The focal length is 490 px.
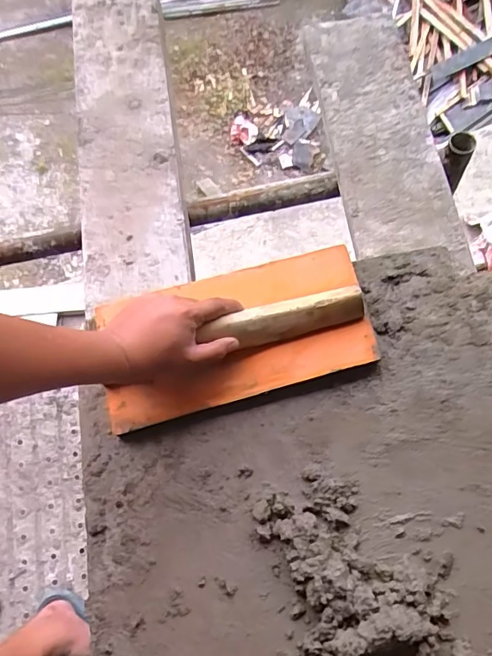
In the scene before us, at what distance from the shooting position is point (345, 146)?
74.3 centimetres

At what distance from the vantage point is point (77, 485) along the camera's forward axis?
1.080 metres

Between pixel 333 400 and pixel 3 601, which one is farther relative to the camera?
pixel 3 601

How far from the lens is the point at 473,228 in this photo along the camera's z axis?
2.421 meters

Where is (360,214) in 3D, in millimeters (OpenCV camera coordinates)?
(165, -163, 703)

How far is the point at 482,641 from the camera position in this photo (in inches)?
19.10

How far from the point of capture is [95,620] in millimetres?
536

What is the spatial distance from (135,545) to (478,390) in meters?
0.437

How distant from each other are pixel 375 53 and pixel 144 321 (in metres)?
0.583

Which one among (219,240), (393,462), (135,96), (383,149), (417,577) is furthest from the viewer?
(219,240)

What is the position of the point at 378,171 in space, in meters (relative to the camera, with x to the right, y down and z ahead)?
(0.194, -0.229, 0.716)

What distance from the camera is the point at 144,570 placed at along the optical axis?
1.794ft

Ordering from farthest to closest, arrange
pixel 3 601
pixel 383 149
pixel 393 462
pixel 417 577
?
pixel 3 601 → pixel 383 149 → pixel 393 462 → pixel 417 577

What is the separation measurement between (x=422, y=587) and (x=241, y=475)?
0.226 metres

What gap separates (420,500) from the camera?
53.9cm

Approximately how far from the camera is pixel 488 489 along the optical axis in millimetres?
536

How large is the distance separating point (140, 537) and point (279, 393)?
227 mm

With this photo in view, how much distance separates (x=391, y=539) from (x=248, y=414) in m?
0.212

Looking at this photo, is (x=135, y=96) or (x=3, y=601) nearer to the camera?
(x=135, y=96)

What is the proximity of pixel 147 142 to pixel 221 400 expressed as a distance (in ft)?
1.476

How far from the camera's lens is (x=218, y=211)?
2.623ft

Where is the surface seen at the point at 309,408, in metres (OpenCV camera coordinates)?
(0.077, 0.097, 0.587)
